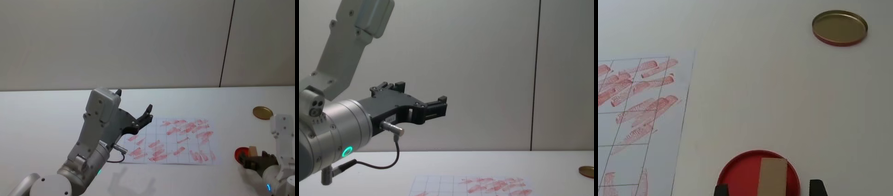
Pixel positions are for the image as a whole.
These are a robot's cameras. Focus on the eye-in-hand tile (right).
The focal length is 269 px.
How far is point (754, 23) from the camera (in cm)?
34.1
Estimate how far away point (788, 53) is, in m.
0.311
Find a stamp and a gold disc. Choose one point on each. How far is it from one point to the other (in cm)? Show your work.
Stamp: pixel (772, 194), depth ≈ 17.8 cm
Gold disc: pixel (838, 26), depth ≈ 32.9 cm
Offset in the image plane ≈ 18.8 cm
Depth offset = 32.9 − 17.8 = 15.1 cm
Distance = √(offset in the image plane² + depth offset²) = √(18.8² + 15.1²) = 24.1 cm
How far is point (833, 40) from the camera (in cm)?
31.1
